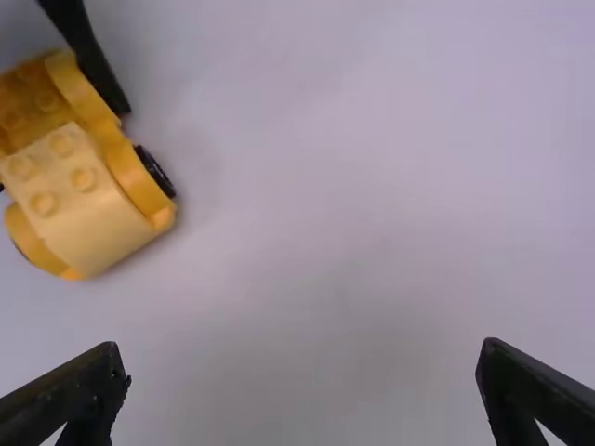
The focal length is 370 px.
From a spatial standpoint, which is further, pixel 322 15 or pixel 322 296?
pixel 322 15

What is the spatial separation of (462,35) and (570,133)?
0.076 meters

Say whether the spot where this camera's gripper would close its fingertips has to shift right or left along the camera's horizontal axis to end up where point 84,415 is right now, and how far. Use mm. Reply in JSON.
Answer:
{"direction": "left", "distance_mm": 49}

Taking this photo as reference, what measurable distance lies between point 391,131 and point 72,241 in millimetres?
149

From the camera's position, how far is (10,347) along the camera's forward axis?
0.160 meters

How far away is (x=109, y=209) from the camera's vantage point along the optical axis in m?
0.137

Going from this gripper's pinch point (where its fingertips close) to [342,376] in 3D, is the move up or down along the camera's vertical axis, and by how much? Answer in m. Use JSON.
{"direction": "down", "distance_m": 0.033}

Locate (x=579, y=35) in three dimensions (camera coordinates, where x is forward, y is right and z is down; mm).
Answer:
(195, 151, -103)

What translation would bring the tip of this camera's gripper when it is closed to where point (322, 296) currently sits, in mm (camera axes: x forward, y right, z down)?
(74, 10, -3)

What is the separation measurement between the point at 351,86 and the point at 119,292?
0.150 m

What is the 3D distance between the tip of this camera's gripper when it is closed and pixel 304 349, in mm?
74

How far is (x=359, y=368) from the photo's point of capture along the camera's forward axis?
165mm

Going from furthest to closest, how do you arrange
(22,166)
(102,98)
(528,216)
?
(528,216) > (102,98) > (22,166)

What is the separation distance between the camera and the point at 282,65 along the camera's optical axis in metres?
0.185

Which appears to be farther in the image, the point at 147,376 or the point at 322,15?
the point at 322,15

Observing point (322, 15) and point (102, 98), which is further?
point (322, 15)

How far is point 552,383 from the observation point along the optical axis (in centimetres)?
6.8

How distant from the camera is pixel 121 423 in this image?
0.518 ft

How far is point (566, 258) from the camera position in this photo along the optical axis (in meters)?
0.177

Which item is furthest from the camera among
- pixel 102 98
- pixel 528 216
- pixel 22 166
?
pixel 528 216

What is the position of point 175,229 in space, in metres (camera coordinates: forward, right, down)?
(0.171, -0.058, 0.001)

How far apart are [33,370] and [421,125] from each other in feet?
0.701

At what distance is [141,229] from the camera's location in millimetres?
147

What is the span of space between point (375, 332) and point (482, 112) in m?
0.124

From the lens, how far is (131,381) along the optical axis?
161 millimetres

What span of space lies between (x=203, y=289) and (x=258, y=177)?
59 mm

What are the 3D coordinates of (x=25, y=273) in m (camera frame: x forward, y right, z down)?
(0.165, -0.125, 0.021)
